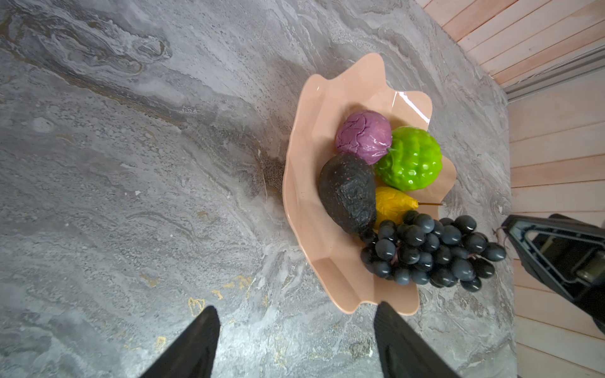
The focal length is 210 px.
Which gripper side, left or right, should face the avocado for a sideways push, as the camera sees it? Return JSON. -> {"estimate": "right"}
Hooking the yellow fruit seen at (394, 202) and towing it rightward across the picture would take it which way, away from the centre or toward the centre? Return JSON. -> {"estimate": "away from the centre"}
